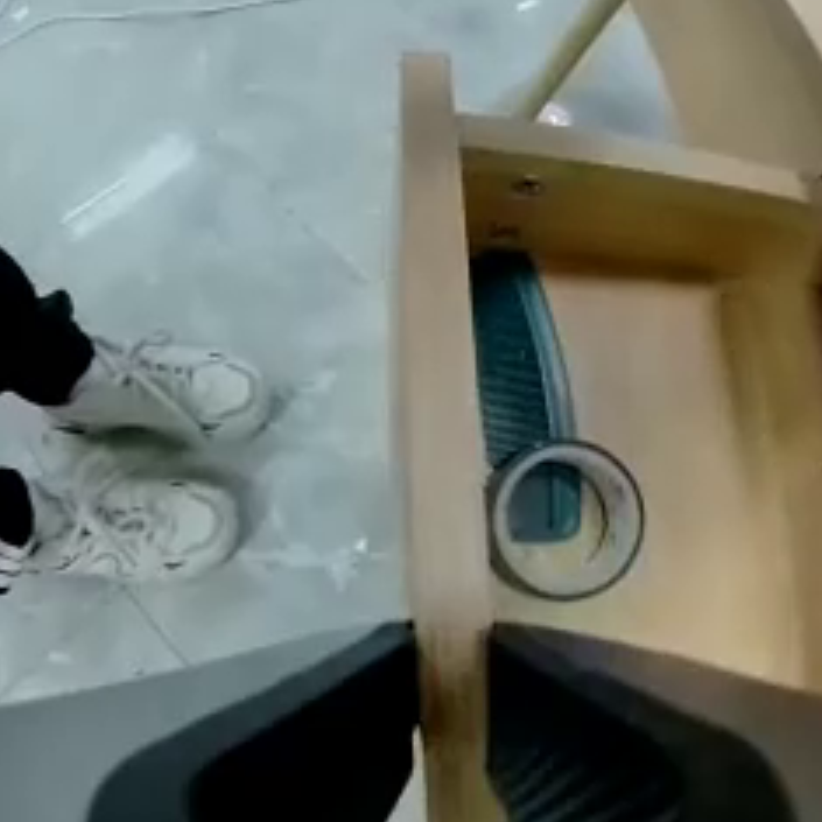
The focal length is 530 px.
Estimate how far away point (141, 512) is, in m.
0.413
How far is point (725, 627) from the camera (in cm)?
15.5
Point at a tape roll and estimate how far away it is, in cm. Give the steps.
Location: (606, 484)
Edge pixels: (564, 442), (564, 599)
Size in pixels = 599 - 442 = 157 px
True size ≈ 4.8 cm
Depth = focal length × true size / size in pixels = 530 × 4.8 / 157 = 16.2 cm
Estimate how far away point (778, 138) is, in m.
0.204
